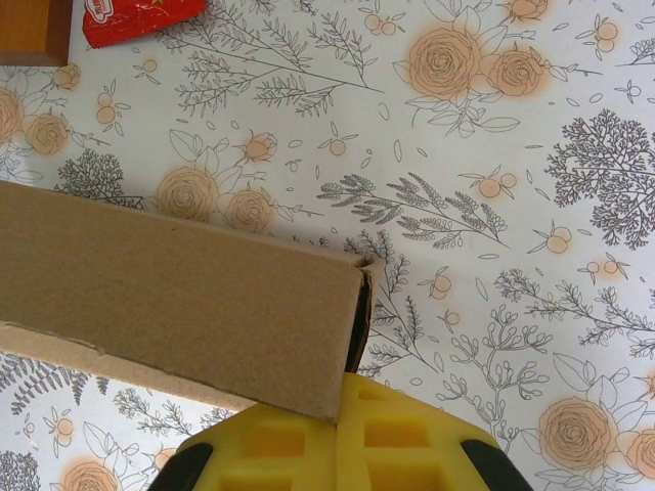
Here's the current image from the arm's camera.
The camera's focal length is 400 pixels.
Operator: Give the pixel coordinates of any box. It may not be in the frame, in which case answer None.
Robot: (174, 298)
